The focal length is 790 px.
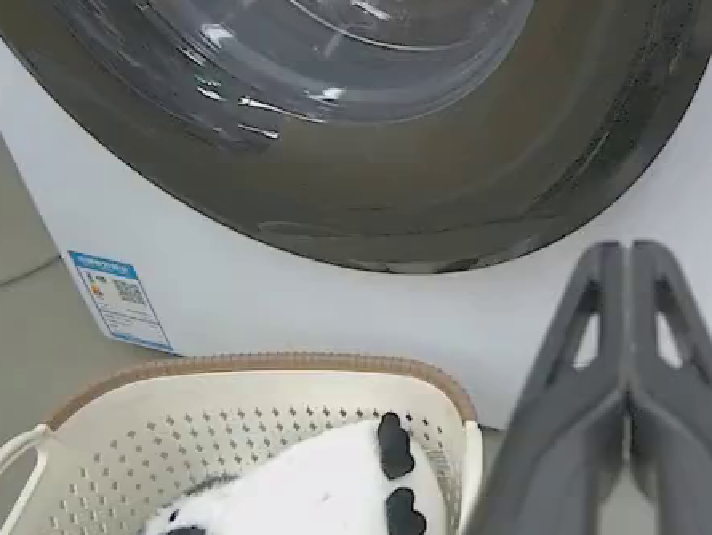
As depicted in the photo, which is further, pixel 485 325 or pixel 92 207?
pixel 92 207

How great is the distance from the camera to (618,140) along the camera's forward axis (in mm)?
399

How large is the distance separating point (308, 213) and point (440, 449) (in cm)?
19.0

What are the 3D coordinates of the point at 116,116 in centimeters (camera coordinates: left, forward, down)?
(15.2, 58.9, -10.2)

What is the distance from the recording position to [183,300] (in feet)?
2.500

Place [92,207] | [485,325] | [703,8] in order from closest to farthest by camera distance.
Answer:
[703,8], [485,325], [92,207]

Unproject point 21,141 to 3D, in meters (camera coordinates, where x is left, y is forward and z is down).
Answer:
(0.250, 0.713, -0.101)

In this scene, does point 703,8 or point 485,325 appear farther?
point 485,325

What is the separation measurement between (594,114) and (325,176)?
19.6 cm

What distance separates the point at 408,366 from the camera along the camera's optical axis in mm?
596

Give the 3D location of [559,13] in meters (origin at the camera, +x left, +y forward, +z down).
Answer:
(-0.100, 0.389, -0.131)

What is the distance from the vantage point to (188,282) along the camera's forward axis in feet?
2.430

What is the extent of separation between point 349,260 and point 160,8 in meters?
0.204

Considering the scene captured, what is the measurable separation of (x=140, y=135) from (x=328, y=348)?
0.232 meters

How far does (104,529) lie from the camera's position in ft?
2.173

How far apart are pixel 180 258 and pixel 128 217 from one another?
1.98 inches

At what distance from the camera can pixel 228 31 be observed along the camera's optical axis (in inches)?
22.67

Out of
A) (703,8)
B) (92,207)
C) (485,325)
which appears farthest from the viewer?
(92,207)

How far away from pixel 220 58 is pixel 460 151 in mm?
189

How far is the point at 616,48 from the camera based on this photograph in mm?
371

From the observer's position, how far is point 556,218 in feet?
1.481

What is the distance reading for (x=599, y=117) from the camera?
0.399 m

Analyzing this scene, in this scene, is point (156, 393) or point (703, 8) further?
point (156, 393)
